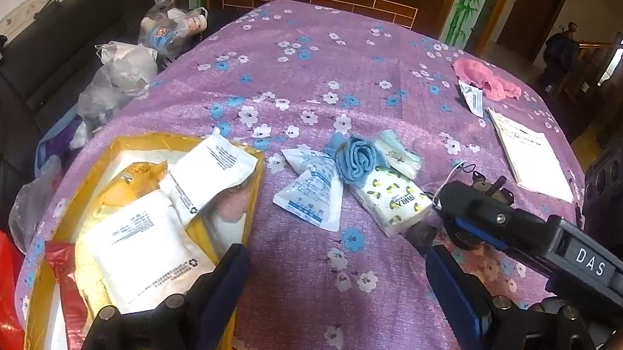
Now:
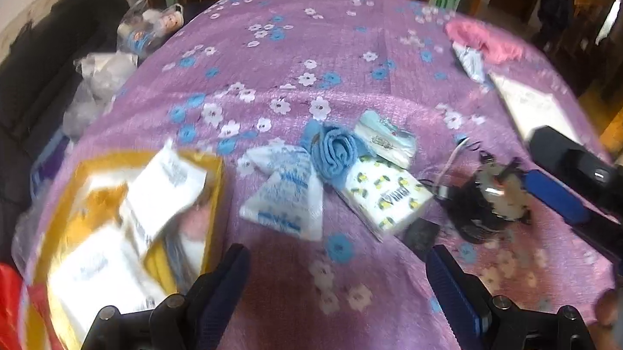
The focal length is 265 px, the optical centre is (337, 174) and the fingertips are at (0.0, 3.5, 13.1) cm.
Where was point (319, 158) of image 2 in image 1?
[343, 163]
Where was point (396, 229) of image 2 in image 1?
[401, 227]
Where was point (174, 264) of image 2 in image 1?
[212, 236]
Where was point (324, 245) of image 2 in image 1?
[340, 235]
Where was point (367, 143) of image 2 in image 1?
[383, 155]
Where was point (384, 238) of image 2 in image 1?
[391, 234]
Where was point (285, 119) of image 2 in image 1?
[311, 129]
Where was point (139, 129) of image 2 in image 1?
[178, 118]
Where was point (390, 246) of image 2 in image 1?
[396, 241]
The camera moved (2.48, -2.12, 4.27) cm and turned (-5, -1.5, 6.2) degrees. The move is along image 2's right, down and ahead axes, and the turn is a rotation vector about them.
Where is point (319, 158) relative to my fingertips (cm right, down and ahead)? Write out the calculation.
Match in image 1: (343, 163)
Lens distortion: small
Without the rotation = (343, 163) rotated by (5, 1.5, -6.2) degrees = (348, 139)
Disparity in x = 348 − 319 = 29 px
Pixels from centre = 348 − 337 = 11 px
Depth = (focal length × move right − pixels from centre × move ahead) ÷ disparity = (265 × 2.48 − 11 × 4.27) ÷ 29 = (657.2 − 46.97) ÷ 29 = 610.23 ÷ 29 = 21.0 cm
Right of the camera = (x − centre x) × depth ÷ focal length = (319 − 337) × 21.0 ÷ 265 = -1.4 cm
Down from the camera = (y − centre y) × depth ÷ focal length = (158 − 174) × 21.0 ÷ 265 = -1.3 cm
From the fingertips = (right, down, depth) − fingertips = (-1.4, -1.3, 21.0) − (0.0, 3.5, 13.1) = (-1.4, -4.8, 7.9) cm
Between the fingers? no
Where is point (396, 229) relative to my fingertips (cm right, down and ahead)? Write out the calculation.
Match in image 1: (401, 227)
Lens distortion: small
Without the rotation = (401, 227) rotated by (5, 1.5, -6.2) degrees = (412, 196)
Disparity in y = 196 − 229 = -33 px
Pixels from centre = 196 − 174 = 22 px
Depth = (focal length × move down − pixels from centre × move ahead) ÷ disparity = (265 × (-2.12) − 22 × 4.27) ÷ (-33) = (-561.8 − 93.94) ÷ (-33) = -655.74 ÷ (-33) = 19.9 cm
Right of the camera ≈ 4.5 cm
Down from the camera ≈ 4.3 cm
From the fingertips = (right, down, depth) − fingertips = (4.5, 4.3, 19.9) − (0.0, 3.5, 13.1) = (4.5, 0.8, 6.8) cm
Between the fingers? no
